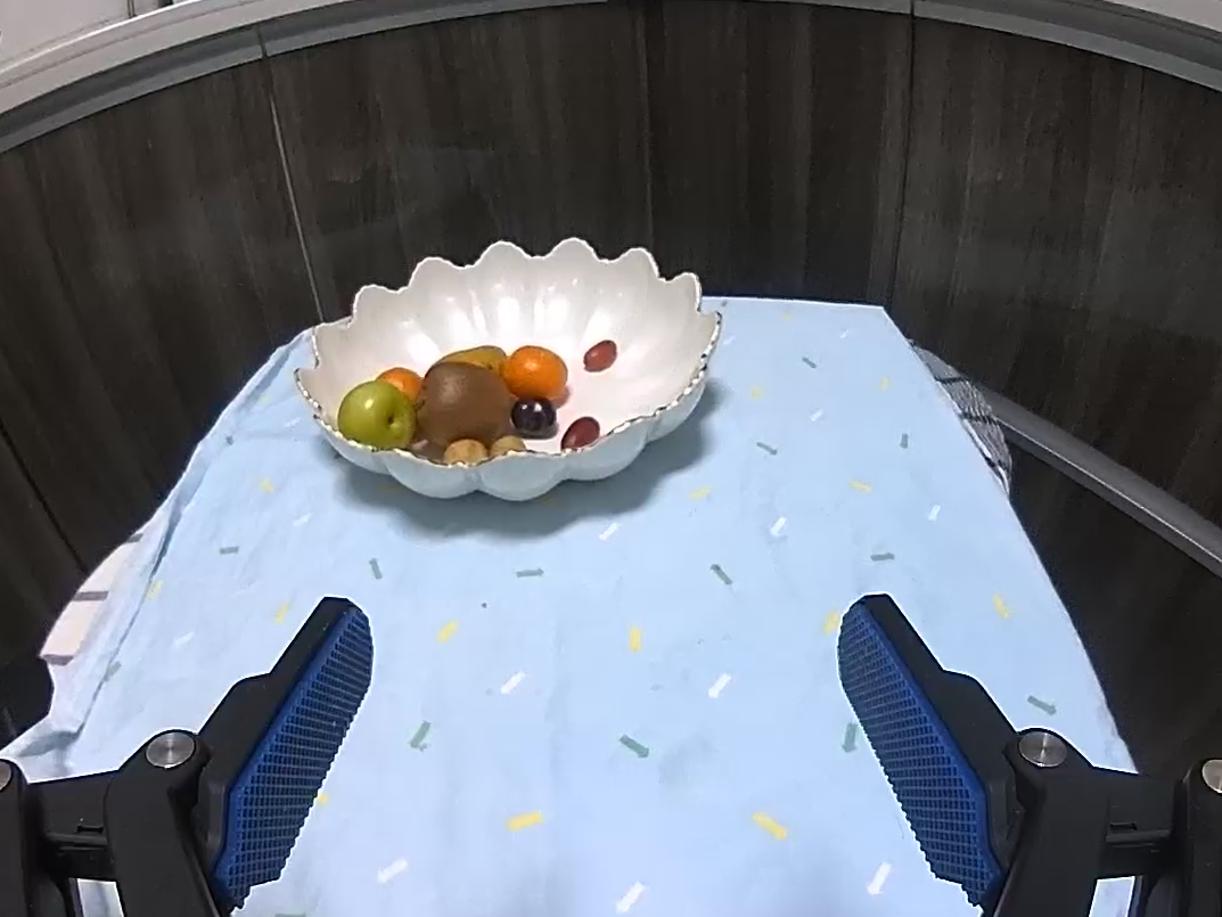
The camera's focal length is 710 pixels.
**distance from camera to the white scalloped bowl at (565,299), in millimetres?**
562 mm.

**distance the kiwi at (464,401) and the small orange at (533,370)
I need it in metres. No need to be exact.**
0.06 m.

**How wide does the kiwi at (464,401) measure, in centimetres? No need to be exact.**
6 cm.

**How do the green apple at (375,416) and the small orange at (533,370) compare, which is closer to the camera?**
The green apple.

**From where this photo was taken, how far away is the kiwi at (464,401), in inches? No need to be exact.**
16 in.

